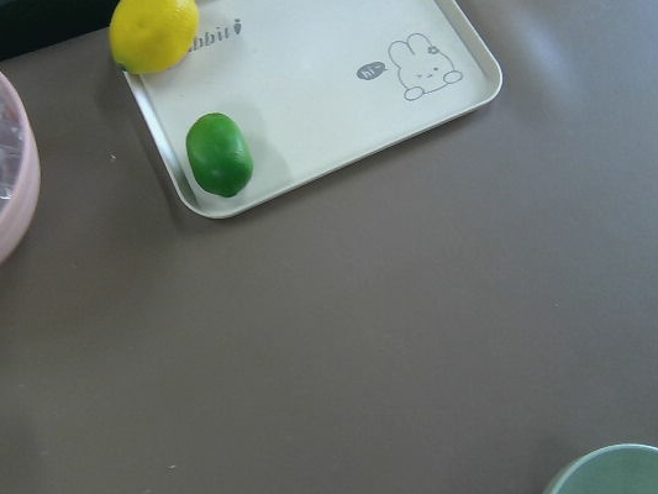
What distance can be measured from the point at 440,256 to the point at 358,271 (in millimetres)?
69

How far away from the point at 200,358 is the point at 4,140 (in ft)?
0.759

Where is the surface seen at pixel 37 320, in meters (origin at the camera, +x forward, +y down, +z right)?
(0.446, 0.058, -0.229)

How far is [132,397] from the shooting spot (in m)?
0.430

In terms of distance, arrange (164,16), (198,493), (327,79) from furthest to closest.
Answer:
(327,79), (164,16), (198,493)

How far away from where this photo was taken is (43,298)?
452 mm

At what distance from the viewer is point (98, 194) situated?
482 mm

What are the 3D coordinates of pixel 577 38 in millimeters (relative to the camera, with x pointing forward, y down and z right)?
(558, -201, 239)

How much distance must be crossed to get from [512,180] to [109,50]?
387 millimetres

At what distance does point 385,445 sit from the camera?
1.405 ft

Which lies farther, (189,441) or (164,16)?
(164,16)

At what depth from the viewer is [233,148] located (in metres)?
0.444

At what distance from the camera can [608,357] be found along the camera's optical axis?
0.459 m

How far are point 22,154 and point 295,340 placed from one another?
24.0 centimetres

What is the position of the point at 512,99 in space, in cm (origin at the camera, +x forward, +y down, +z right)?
(53.2, -13.6, 16.9)

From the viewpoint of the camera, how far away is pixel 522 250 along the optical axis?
0.485 metres

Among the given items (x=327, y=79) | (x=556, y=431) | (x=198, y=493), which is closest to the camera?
(x=198, y=493)

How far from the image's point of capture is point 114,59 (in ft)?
1.726

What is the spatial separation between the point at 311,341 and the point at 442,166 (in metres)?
0.192

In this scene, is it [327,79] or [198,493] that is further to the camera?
[327,79]

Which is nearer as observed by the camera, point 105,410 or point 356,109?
point 105,410

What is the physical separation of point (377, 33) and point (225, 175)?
0.714 ft

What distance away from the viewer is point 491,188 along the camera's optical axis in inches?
19.74
